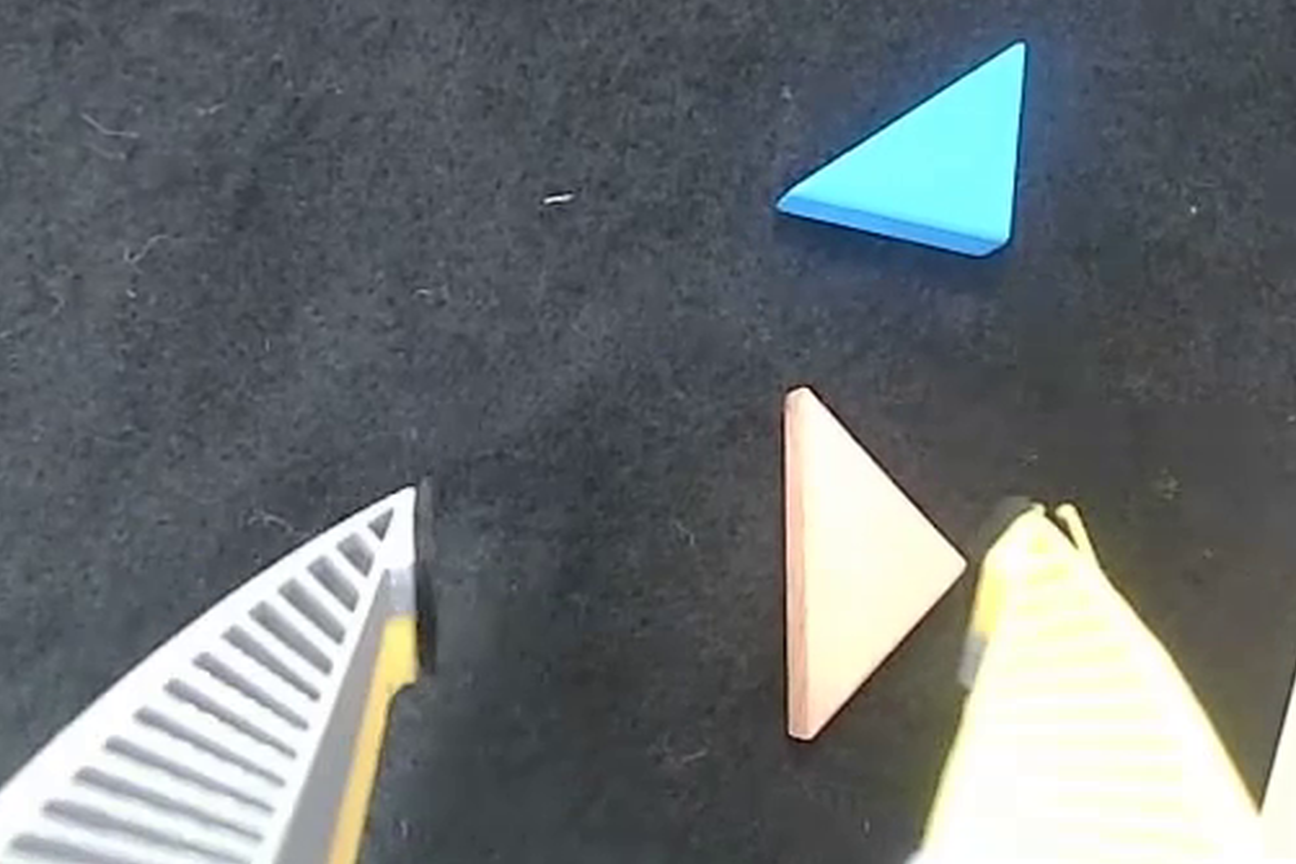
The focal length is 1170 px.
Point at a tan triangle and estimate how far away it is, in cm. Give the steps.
Position in the image: (852, 557)
Endpoints: (785, 563), (966, 563)
Apparent size = 966 - 785 = 181 px
True size ≈ 2.5 cm
Depth = focal length × true size / apparent size = 1170 × 2.5 / 181 = 16.2 cm
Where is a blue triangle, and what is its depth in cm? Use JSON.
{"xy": [935, 161], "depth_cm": 17.6}
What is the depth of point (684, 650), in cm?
16.6
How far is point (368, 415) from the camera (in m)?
0.166
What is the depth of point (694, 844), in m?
0.162
